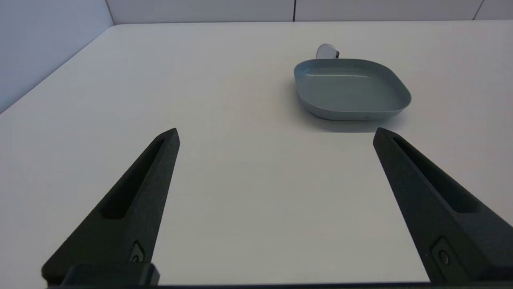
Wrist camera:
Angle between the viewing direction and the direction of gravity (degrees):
49
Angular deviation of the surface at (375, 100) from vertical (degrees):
85
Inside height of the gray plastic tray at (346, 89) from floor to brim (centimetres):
1.8
